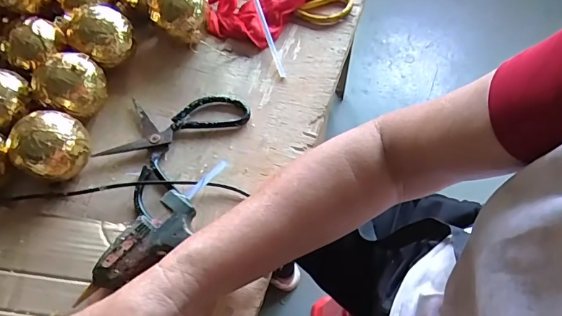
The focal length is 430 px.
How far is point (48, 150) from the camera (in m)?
0.427
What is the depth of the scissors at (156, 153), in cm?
50.6
